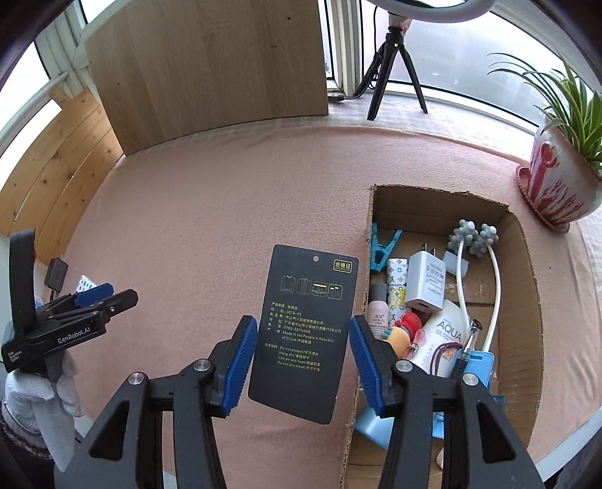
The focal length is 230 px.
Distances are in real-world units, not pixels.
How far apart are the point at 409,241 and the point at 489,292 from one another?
0.11m

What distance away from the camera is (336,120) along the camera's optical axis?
361 millimetres

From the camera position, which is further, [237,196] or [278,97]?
[278,97]

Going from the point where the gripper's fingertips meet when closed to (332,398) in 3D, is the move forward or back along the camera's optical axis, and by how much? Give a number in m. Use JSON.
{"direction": "back", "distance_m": 0.023}

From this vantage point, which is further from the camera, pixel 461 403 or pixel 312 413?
pixel 312 413

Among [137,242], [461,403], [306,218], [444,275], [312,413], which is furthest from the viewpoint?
[137,242]

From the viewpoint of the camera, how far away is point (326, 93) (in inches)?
13.28

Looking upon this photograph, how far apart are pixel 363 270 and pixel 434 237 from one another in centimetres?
9.3

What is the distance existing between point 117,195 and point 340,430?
1.867 feet

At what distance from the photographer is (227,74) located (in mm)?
311

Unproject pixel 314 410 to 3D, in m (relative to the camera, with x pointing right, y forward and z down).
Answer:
(0.007, 0.105, 0.079)

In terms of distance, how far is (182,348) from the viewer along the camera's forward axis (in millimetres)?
216

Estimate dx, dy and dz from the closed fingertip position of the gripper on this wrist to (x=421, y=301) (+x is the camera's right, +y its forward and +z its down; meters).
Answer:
(0.098, 0.044, -0.003)

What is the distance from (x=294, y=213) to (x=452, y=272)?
189mm

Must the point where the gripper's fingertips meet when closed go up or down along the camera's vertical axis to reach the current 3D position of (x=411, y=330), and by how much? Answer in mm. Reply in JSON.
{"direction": "down", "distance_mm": 19}

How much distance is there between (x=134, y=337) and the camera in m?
0.23

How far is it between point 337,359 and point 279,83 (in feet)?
1.42

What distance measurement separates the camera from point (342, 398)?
17.8cm

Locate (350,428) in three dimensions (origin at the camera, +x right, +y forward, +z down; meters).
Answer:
(0.030, 0.115, 0.104)

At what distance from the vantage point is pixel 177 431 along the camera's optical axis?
4.3cm

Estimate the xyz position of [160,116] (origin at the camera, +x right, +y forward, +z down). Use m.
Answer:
(-0.320, 0.375, -0.328)

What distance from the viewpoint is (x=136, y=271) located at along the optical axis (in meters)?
0.27

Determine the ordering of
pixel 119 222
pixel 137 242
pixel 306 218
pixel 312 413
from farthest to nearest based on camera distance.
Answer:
1. pixel 119 222
2. pixel 137 242
3. pixel 306 218
4. pixel 312 413

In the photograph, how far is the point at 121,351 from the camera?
22.0 centimetres

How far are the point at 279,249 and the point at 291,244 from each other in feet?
0.41

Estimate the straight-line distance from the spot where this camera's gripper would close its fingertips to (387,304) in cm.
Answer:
10.1

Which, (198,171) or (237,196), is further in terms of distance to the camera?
(198,171)
